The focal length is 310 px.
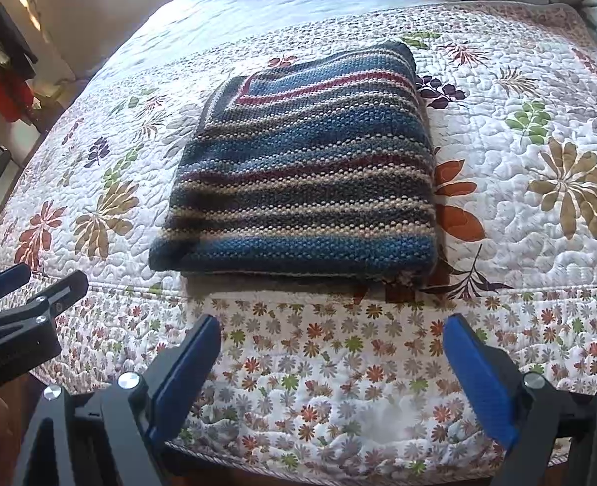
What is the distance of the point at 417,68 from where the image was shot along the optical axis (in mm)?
369

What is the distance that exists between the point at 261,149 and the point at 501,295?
0.246 metres

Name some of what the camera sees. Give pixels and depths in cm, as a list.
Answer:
- quilt (554,121): 25.9 cm
- folded striped sweater (306,174): 23.7 cm

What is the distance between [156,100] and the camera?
0.553m

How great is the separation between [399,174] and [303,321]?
0.141 m

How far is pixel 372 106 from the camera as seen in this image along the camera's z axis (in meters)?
0.217

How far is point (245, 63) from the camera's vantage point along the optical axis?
525 mm

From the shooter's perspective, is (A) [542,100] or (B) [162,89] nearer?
(A) [542,100]

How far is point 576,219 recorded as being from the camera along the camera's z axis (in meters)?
0.202

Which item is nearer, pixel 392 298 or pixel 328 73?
pixel 392 298

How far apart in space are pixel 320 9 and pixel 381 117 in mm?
670

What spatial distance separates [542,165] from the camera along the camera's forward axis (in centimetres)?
23.7

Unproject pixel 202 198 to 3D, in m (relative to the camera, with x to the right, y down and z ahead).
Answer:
(-0.086, -0.039, 0.260)

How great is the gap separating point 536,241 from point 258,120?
28.7 cm

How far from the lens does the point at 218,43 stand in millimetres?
674

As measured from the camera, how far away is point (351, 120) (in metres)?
0.221

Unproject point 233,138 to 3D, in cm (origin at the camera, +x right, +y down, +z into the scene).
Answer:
(-6.5, -10.1, 28.1)

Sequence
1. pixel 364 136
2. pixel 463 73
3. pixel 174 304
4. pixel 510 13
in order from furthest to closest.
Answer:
pixel 510 13
pixel 463 73
pixel 174 304
pixel 364 136
